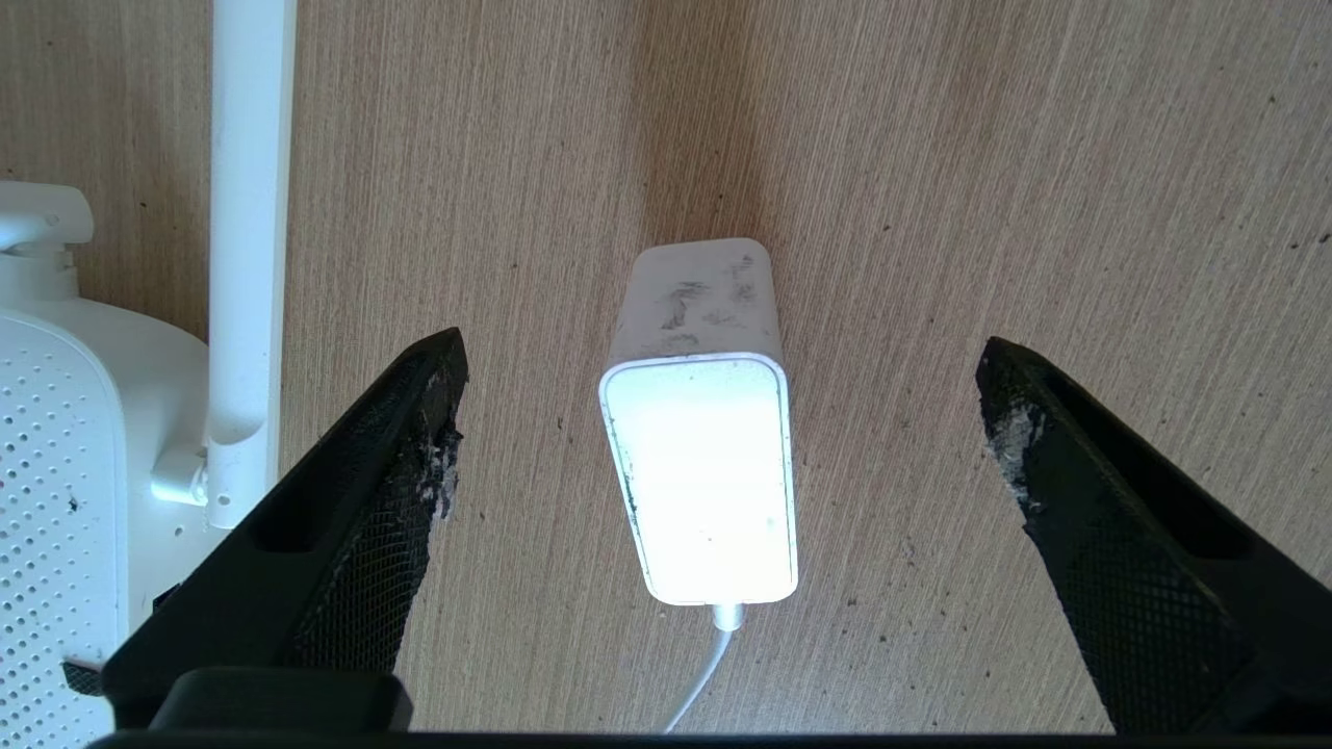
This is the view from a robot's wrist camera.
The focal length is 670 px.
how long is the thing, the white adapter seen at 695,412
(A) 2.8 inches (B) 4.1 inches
A
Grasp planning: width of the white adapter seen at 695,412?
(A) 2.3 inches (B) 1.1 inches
B
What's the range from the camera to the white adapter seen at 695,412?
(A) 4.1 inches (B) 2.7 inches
A
